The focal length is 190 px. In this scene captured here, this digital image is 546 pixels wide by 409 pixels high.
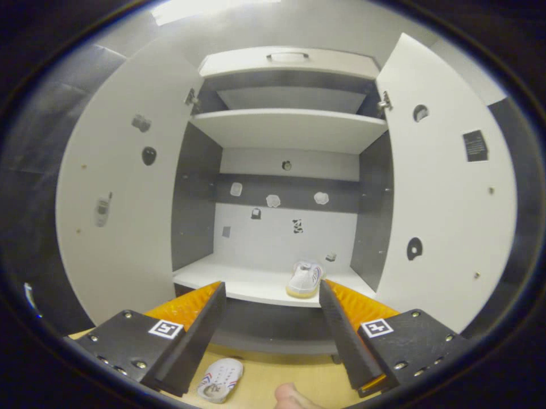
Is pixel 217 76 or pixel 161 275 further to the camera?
pixel 217 76

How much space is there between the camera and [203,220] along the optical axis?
543 millimetres

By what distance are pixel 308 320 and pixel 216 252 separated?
0.431 m

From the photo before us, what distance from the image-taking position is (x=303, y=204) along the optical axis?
2.006ft

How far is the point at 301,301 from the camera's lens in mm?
324

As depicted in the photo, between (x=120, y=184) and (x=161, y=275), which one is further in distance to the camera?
(x=161, y=275)

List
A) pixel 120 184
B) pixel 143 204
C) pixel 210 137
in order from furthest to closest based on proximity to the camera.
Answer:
pixel 210 137 > pixel 143 204 > pixel 120 184

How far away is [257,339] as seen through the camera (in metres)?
0.374

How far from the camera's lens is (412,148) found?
23.6 centimetres

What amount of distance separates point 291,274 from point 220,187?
1.319 feet

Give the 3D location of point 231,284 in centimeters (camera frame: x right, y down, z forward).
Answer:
(-9.9, 21.6, 38.9)

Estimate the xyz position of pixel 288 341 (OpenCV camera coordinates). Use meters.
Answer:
(0.043, 0.438, 0.375)

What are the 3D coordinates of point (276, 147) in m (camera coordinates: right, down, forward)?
(0.013, -0.223, 0.598)

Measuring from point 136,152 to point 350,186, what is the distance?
0.623 meters

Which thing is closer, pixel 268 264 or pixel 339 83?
pixel 339 83

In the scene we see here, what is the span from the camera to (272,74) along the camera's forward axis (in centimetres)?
36.6

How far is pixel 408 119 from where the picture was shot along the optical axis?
23.0 centimetres

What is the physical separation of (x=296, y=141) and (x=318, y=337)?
68.2cm

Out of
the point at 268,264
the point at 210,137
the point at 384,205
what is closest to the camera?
the point at 384,205

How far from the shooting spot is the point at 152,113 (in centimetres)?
23.3

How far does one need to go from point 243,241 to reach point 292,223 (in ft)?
0.604

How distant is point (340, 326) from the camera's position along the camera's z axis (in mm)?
80

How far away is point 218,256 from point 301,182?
0.415 metres
